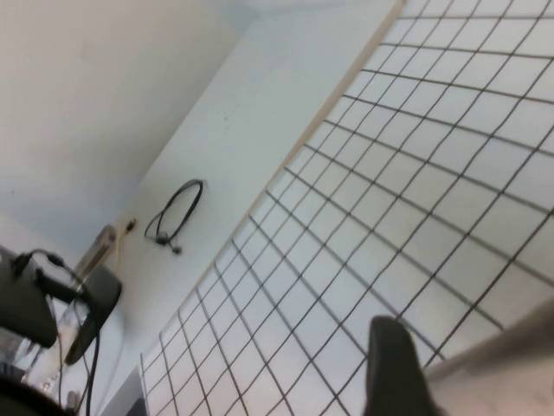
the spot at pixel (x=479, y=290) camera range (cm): 36.6
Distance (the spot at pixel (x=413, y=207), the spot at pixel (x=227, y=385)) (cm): 25.4
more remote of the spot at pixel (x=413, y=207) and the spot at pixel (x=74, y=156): spot at pixel (x=74, y=156)
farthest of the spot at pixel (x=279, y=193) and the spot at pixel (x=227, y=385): spot at pixel (x=279, y=193)
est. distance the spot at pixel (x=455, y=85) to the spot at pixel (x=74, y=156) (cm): 82.3
